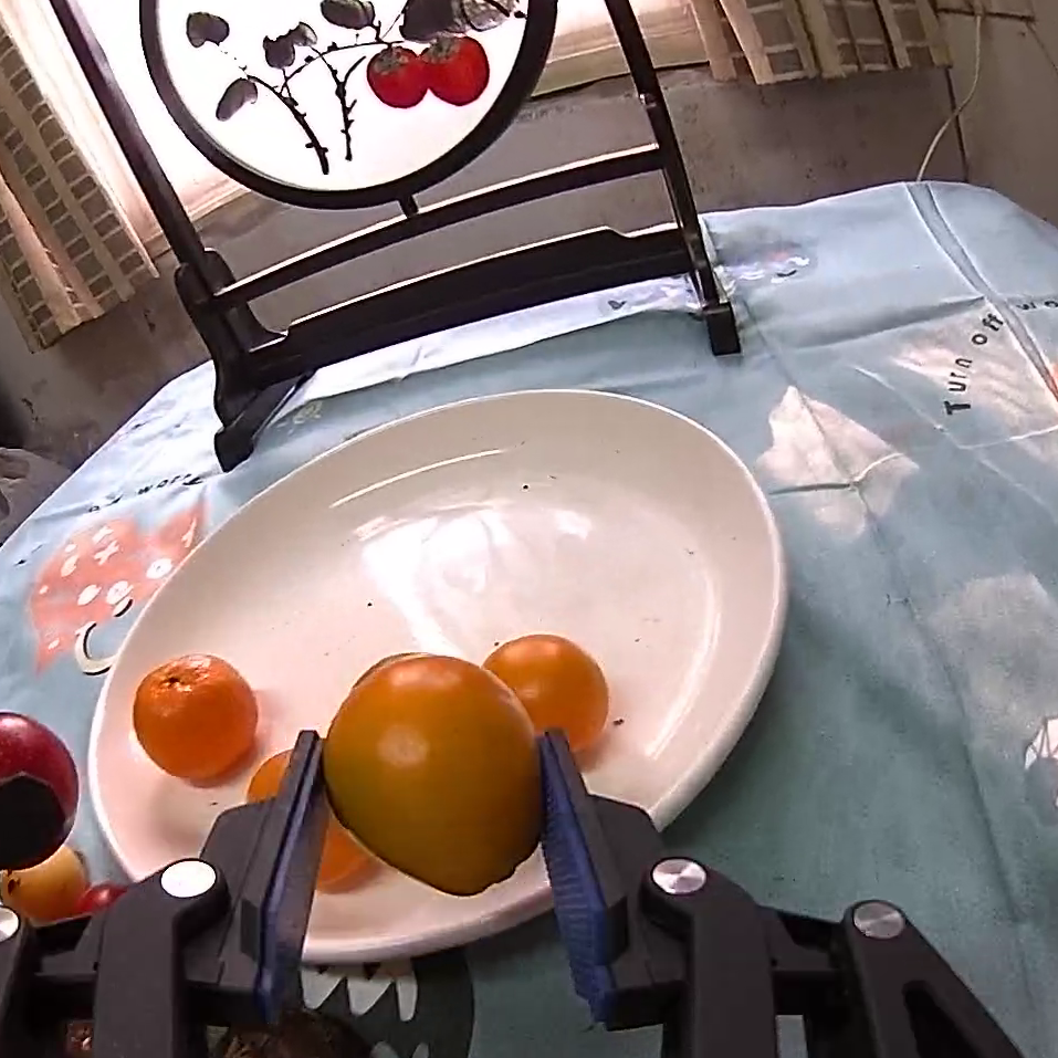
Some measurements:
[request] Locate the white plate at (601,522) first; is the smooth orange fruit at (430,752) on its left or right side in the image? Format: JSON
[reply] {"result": "left"}
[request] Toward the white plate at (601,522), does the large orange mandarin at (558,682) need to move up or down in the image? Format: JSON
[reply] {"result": "up"}
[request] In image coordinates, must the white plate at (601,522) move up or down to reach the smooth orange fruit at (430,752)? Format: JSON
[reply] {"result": "down"}
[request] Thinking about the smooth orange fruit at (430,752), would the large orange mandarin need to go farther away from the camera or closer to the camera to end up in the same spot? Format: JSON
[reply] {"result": "closer"}
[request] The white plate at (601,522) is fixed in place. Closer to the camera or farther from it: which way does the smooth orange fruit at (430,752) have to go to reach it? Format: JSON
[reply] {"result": "farther"}
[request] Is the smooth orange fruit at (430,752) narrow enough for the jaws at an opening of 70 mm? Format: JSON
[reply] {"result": true}
